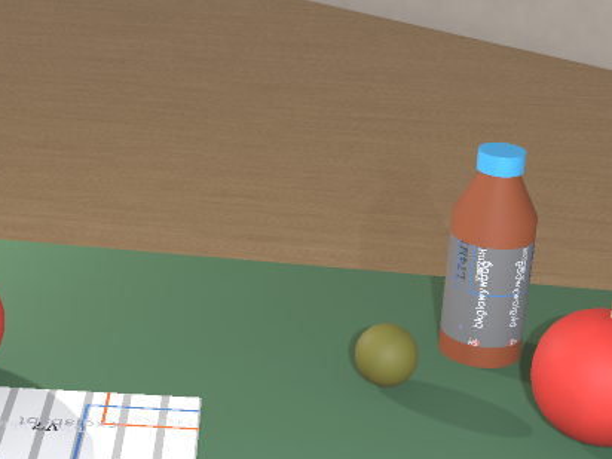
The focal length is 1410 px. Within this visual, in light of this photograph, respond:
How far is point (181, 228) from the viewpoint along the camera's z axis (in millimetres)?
2864

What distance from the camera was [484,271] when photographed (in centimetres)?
91.4

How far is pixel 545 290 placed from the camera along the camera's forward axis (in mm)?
1061

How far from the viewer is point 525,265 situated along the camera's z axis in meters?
0.92

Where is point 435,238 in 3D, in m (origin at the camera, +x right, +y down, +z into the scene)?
(0.263, 0.018, 2.900)

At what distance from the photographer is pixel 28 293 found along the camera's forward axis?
39.24 inches

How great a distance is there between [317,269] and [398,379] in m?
0.20

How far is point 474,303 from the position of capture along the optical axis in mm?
924

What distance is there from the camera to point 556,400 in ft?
2.73

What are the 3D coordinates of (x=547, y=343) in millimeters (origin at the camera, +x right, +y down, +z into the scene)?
(141, 67, 844)

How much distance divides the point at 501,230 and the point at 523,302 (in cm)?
5.9

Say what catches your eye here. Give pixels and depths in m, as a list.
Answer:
- bottle (489, 262): 0.911 m
- ball (386, 354): 0.884 m

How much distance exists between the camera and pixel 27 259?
105.1cm
